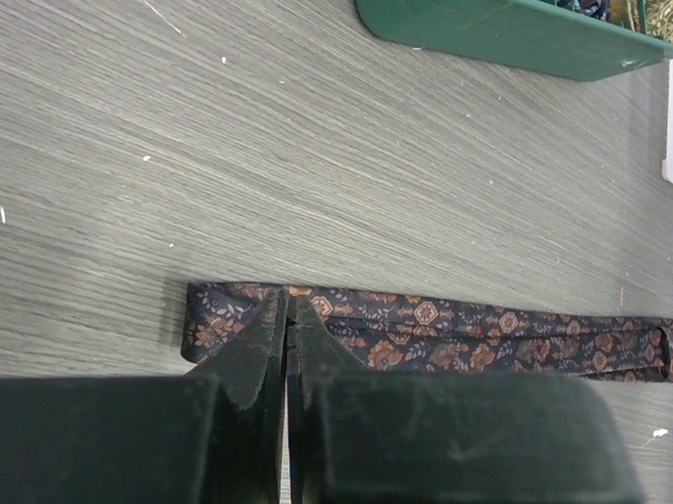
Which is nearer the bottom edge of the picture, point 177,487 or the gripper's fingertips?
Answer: point 177,487
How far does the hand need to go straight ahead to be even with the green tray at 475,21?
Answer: around 20.6 cm
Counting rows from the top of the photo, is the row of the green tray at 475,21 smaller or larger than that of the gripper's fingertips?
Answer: smaller
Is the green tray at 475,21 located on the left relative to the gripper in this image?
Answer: no
